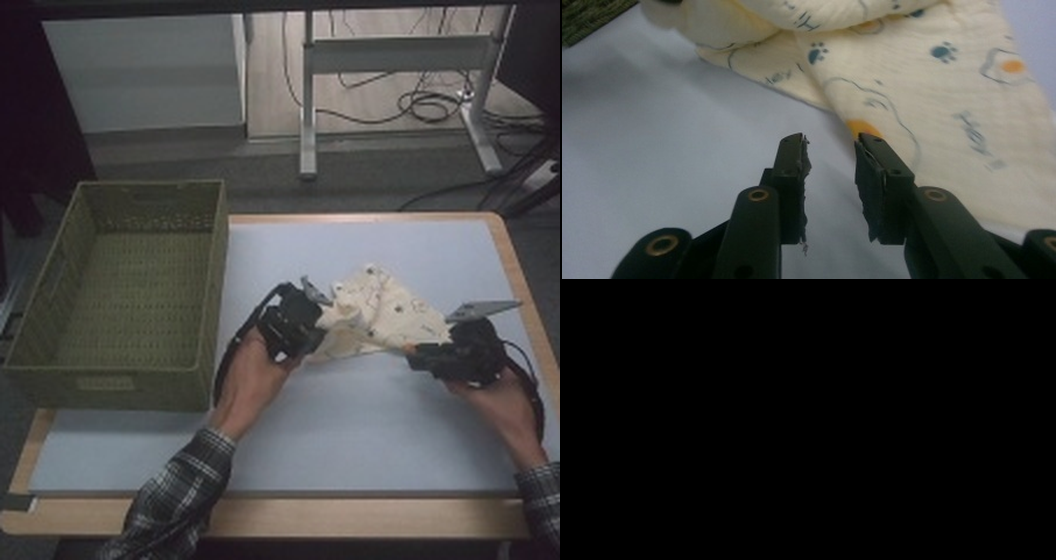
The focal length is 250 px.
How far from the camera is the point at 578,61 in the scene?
0.24 metres

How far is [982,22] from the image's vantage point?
0.17m

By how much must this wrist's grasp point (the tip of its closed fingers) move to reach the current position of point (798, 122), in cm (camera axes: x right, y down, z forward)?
(-1.6, -1.7, 4.8)

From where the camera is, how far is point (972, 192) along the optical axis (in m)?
0.12

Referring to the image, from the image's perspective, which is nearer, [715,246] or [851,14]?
[715,246]

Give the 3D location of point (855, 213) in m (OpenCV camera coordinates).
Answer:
(0.023, 0.037, 0.127)

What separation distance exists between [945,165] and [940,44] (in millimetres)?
88

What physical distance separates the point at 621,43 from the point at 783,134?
205 mm

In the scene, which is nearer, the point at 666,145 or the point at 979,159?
the point at 979,159

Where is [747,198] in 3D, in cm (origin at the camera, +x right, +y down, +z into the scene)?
(-1.6, 1.6, 6.9)

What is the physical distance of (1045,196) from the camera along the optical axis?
11.5 centimetres

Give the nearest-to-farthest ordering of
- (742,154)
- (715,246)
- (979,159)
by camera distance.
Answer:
(715,246), (979,159), (742,154)

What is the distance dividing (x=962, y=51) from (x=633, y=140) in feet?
0.76

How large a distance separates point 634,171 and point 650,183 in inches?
0.68

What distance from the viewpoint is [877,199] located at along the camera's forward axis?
3.02 inches

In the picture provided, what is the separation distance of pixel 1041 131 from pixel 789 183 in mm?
137

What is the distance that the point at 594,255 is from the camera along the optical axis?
5.64 inches

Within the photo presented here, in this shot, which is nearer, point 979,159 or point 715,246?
point 715,246

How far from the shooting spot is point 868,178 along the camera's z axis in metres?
0.09

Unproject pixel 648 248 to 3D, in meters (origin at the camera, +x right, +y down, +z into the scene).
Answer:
(-0.034, 0.024, 0.054)

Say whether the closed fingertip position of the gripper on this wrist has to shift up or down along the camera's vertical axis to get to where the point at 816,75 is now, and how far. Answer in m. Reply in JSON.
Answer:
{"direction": "up", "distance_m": 0.050}

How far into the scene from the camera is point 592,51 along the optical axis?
0.799 ft

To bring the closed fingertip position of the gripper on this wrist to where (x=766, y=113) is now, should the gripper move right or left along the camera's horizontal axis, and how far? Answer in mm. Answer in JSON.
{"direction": "left", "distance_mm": 37}

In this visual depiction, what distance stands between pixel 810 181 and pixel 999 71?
131 mm

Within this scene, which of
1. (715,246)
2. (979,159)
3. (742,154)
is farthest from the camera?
(742,154)

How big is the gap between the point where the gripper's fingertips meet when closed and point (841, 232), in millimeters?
42

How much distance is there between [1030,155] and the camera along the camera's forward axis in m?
0.12
